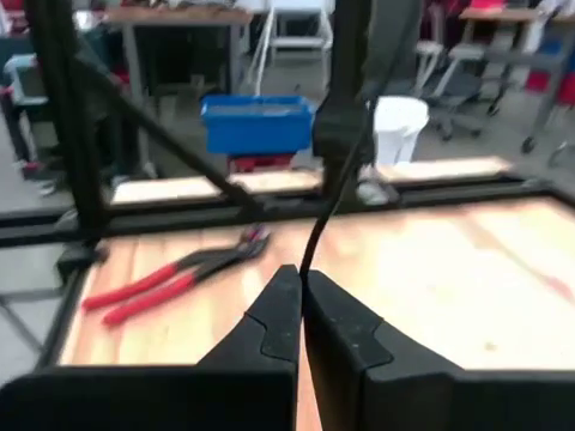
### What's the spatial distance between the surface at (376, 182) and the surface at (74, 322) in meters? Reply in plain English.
The surface at (376, 182) and the surface at (74, 322) sit about 0.45 metres from each other.

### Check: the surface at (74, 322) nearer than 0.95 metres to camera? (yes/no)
Yes.

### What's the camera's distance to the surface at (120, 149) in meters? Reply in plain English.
The z-distance from the camera to the surface at (120, 149) is 2.23 metres.

